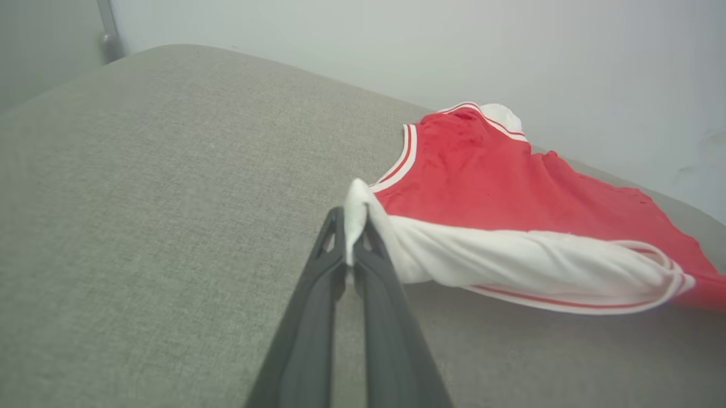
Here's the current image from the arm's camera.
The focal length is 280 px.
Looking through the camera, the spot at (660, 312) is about 24 centimeters away.
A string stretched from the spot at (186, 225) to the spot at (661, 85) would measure 85 centimeters.
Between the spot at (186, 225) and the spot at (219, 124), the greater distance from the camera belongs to the spot at (219, 124).
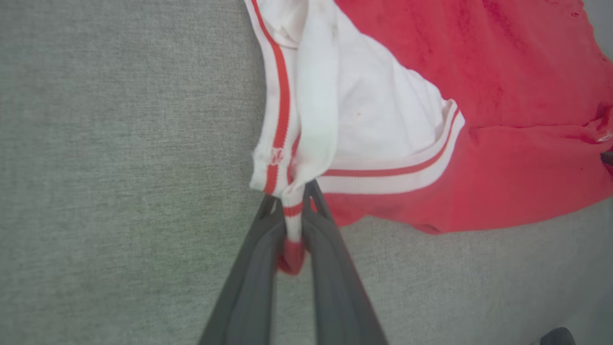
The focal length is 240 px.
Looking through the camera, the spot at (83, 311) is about 10 centimeters away.
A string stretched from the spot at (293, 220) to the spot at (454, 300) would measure 16 centimeters.
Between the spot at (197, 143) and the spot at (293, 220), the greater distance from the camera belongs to the spot at (197, 143).
